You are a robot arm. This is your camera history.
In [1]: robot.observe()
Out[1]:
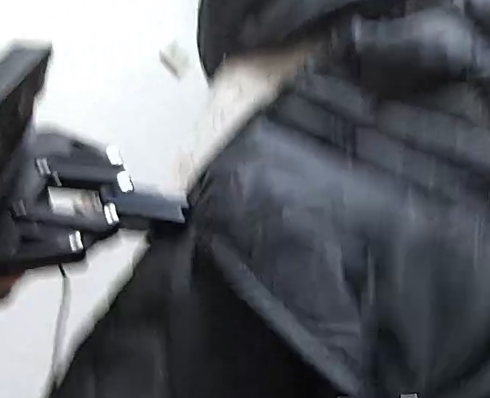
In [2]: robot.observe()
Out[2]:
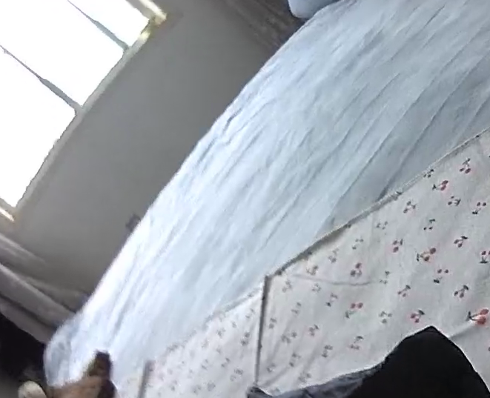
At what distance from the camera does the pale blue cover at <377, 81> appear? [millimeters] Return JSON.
{"result_mm": 682}
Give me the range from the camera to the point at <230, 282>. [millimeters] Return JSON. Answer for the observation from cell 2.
{"result_mm": 618}
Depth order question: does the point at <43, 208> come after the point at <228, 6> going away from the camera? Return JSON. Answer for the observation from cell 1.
{"result": false}
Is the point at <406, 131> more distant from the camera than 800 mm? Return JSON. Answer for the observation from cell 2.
{"result": false}
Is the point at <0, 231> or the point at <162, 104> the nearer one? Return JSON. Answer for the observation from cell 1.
{"result": "point at <0, 231>"}
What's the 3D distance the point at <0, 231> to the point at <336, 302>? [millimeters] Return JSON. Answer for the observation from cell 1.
{"result_mm": 160}
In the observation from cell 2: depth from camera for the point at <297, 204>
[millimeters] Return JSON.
{"result_mm": 606}
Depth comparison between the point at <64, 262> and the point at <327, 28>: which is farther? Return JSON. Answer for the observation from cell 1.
{"result": "point at <327, 28>"}
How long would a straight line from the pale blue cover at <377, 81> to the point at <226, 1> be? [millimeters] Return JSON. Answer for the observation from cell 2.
{"result_mm": 2075}
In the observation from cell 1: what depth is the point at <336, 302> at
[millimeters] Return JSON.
{"result_mm": 149}
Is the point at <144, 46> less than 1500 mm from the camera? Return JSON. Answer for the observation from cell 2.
{"result": false}
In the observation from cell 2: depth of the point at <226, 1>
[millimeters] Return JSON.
{"result_mm": 2488}
